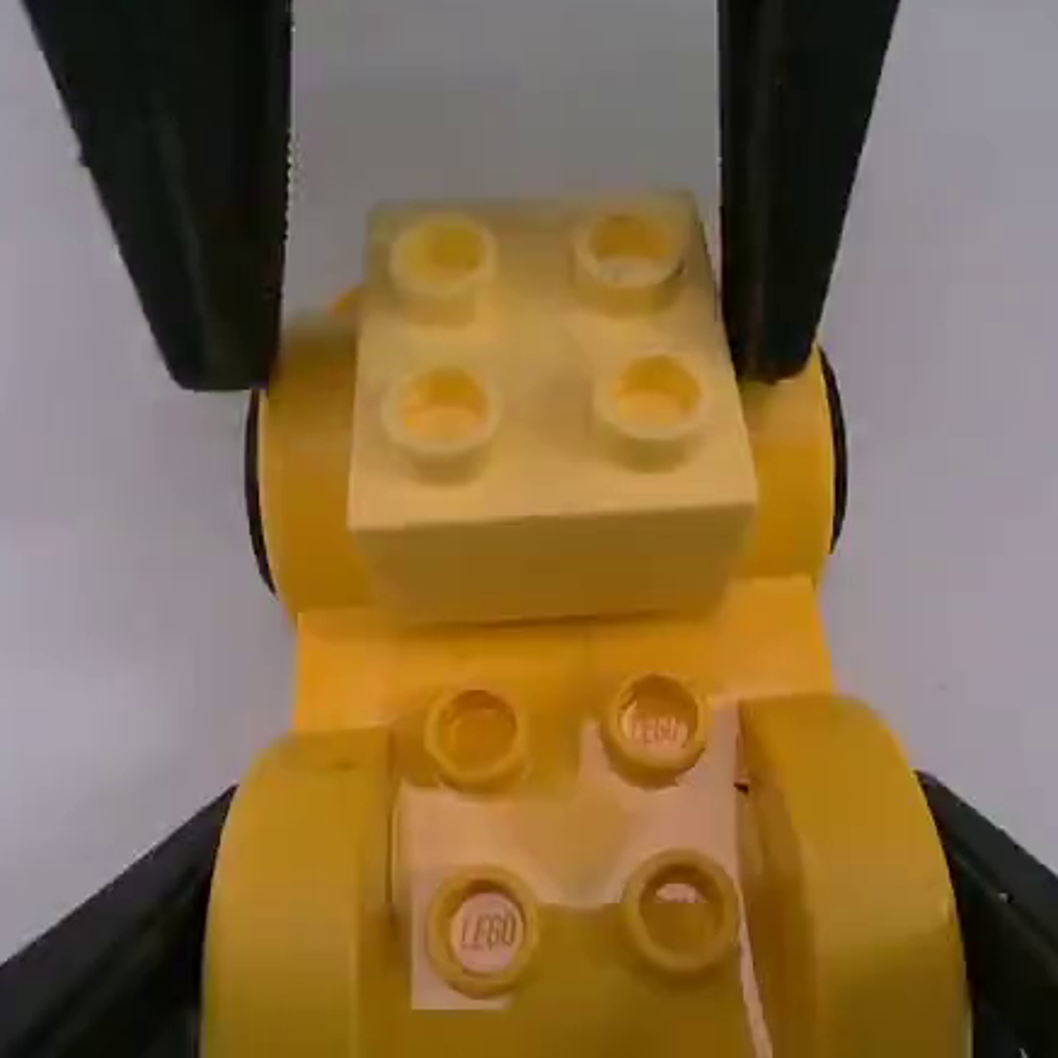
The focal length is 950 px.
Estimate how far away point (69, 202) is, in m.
0.146
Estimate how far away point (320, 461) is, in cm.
9.1
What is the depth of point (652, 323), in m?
0.082
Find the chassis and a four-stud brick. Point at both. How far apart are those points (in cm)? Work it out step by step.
Chassis: at (337, 667), depth ~ 9.1 cm
Four-stud brick: at (548, 538), depth ~ 7.6 cm
Difference across the image ~ 2.5 cm
Depth difference = 9.1 - 7.6 = 1.5 cm
Distance = sqrt(difference across the image**2 + depth difference**2) = sqrt(2.5**2 + 1.5**2) = 2.9 cm
